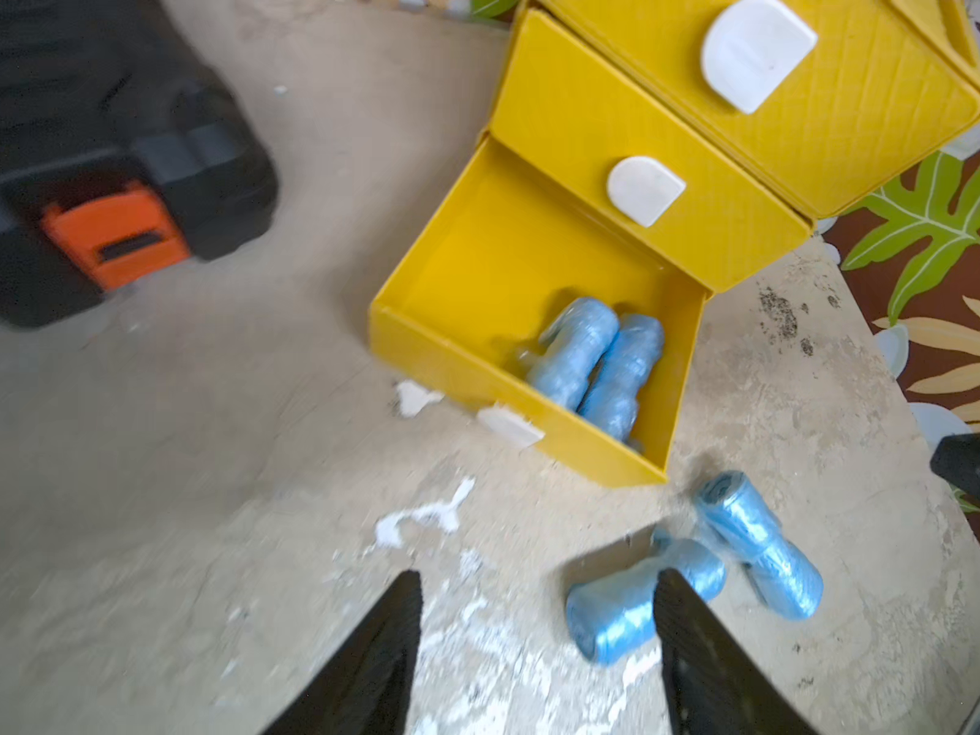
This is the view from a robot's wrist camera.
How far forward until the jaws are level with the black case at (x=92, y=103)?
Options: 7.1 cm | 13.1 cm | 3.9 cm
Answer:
13.1 cm
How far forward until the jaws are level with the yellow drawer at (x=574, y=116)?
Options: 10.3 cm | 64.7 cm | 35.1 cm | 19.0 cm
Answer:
19.0 cm
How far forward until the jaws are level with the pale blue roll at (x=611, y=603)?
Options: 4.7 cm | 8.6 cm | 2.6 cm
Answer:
8.6 cm
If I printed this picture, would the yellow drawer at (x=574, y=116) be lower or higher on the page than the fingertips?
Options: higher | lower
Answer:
higher
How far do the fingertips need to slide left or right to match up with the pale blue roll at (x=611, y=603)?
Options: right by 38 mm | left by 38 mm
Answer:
right by 38 mm
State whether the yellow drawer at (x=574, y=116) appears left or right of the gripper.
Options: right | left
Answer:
right
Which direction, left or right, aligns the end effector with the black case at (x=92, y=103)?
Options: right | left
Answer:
left
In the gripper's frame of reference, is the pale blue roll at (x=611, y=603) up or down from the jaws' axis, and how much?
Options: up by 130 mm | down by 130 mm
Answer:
down by 130 mm
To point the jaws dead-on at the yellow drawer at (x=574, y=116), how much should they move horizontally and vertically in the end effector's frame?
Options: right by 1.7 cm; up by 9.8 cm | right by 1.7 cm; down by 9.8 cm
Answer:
right by 1.7 cm; up by 9.8 cm
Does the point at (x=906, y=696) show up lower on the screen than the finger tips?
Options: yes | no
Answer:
yes
